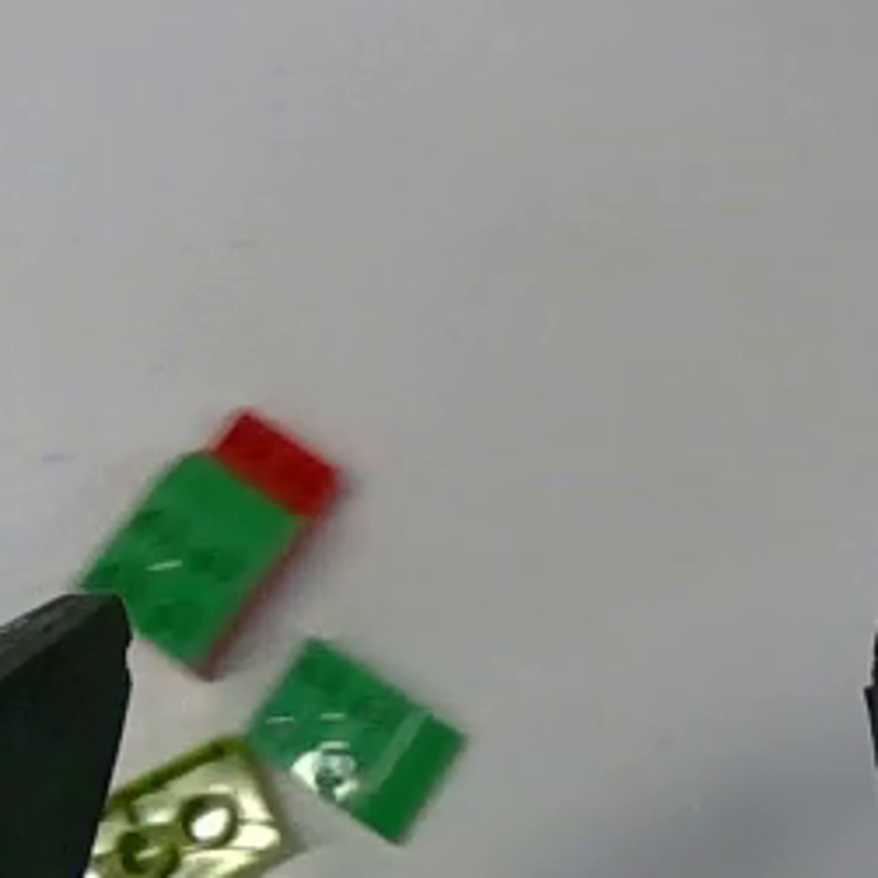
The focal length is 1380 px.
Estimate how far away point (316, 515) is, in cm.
35.6
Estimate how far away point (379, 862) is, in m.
0.345
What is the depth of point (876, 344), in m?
0.393
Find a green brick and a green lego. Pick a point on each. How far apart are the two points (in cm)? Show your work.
Green brick: pixel (208, 540), depth ≈ 32.4 cm
Green lego: pixel (372, 750), depth ≈ 33.3 cm
Difference in the image plane ≈ 6.3 cm
Depth difference = 33.3 - 32.4 = 0.9 cm
Straight-line distance = √(difference in the image plane² + depth difference²) = √(6.3² + 0.9²) = 6.4 cm
